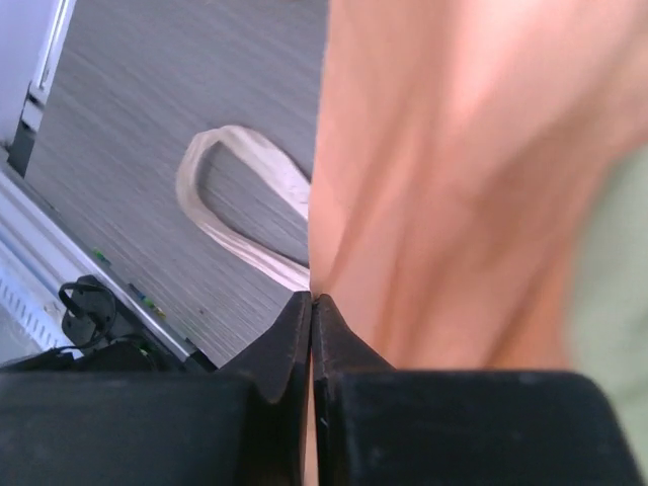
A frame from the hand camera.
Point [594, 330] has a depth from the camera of 0.203 m.
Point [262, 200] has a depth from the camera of 0.311 m.
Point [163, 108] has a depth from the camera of 0.338 m.
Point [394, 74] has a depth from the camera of 0.224 m.
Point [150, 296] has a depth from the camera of 0.369 m.
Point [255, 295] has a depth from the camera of 0.324 m.
